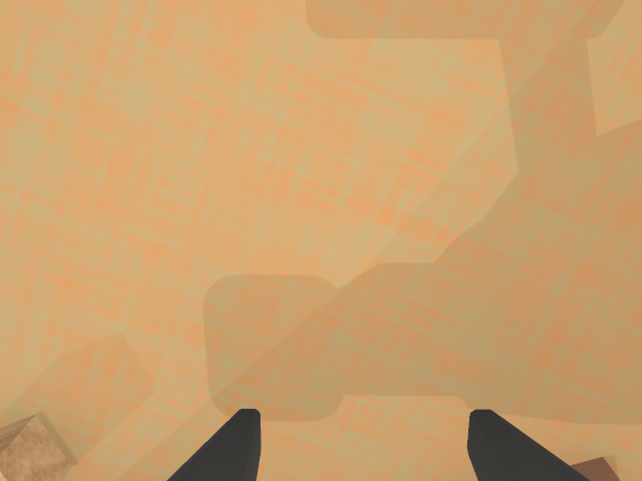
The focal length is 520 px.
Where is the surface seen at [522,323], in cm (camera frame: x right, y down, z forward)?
(4.9, 2.0, 12.6)

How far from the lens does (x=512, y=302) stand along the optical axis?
0.124m

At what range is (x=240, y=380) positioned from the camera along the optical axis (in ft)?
0.430

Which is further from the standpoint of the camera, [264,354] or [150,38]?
[264,354]

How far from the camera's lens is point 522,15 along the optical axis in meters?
0.106

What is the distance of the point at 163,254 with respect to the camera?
12.1 centimetres

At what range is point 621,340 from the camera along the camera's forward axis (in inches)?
4.98

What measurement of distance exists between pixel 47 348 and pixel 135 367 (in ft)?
0.073

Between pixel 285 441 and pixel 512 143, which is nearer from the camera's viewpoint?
pixel 512 143

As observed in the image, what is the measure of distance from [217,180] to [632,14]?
3.69 inches

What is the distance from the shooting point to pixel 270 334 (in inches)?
5.01

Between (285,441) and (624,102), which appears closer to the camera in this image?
(624,102)

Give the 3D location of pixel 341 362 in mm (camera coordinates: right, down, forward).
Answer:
(5, 31, 129)

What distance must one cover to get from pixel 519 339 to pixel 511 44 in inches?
2.70

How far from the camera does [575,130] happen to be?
112 millimetres

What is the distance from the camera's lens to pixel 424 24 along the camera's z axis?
0.349 feet

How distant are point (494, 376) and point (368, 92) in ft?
0.252
